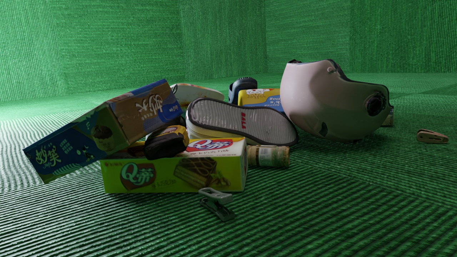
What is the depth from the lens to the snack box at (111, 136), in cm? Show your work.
Opposite edges: (34, 169), (171, 89)
Physical size across the line of sight ≈ 25.9 cm
Apparent size = sqrt((171 - 34)^2 + (169 - 89)^2) = 159 px
Focal length ≈ 330 px
Depth = focal length * physical size / apparent size = 330 * 25.9 / 159 = 53.8 cm
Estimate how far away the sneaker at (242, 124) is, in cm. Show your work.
Opposite edges: (186, 117), (296, 128)
Physical size across the line of sight ≈ 23.6 cm
Apparent size = sqrt((296 - 186)^2 + (128 - 117)^2) = 111 px
Depth = focal length * physical size / apparent size = 330 * 23.6 / 111 = 70.2 cm
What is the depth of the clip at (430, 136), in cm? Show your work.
Opposite edges: (416, 134), (448, 140)
Physical size across the line of sight ≈ 6.9 cm
Apparent size = sqrt((448 - 416)^2 + (140 - 134)^2) = 33 px
Depth = focal length * physical size / apparent size = 330 * 6.9 / 33 = 69.0 cm
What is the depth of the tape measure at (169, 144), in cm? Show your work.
Opposite edges: (143, 151), (188, 136)
Physical size across the line of sight ≈ 7.2 cm
Apparent size = sqrt((188 - 143)^2 + (151 - 136)^2) = 47 px
Depth = focal length * physical size / apparent size = 330 * 7.2 / 47 = 50.6 cm
